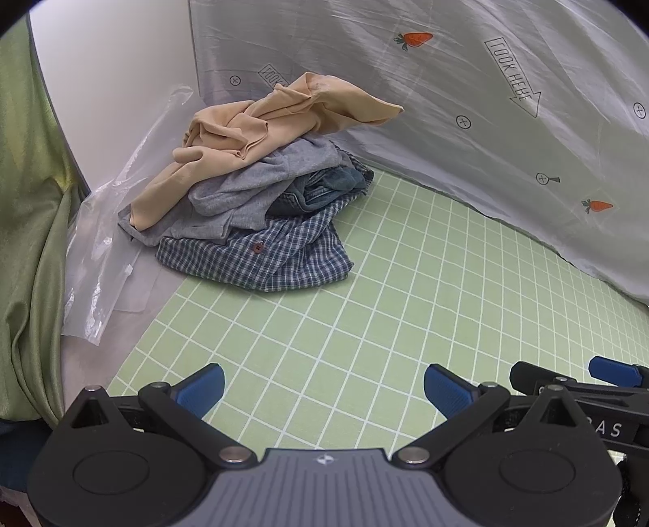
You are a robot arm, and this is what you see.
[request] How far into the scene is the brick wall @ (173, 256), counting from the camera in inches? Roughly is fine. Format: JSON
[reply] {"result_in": null}
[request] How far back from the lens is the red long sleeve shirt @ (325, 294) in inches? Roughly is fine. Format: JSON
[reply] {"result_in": null}
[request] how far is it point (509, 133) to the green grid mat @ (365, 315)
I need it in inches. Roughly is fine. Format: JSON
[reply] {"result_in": 17}
